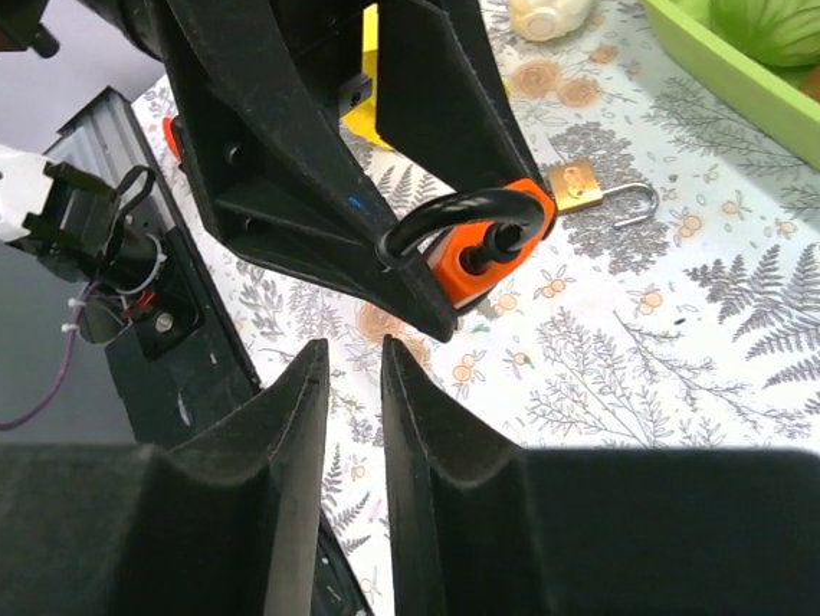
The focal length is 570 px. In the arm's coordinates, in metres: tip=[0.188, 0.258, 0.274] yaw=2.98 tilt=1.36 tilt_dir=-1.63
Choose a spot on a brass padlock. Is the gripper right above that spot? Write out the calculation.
Brass padlock: pixel (576, 187)
Going straight down, the gripper lands at: (529, 471)
Offset right in the picture ≈ 0.060 m
Offset up in the picture ≈ 0.189 m
Picture right, in the arm's axes = (cos(yaw), sin(yaw)) = (cos(2.98), sin(2.98)) = (-0.987, 0.161)
Picture up, in the arm's axes = (-sin(yaw), cos(yaw)) = (-0.161, -0.987)
Move = offset right × picture right + offset up × picture up = 0.060 × (-0.987, 0.161) + 0.189 × (-0.161, -0.987) = (-0.090, -0.177) m
Target = tip + move = (0.188, 0.258) + (-0.090, -0.177) = (0.098, 0.081) m
Length of the move = √((-0.090)² + (-0.177)²) = 0.199 m
Lined up (within 0.02 m)? 0.199 ≥ 0.02, so no
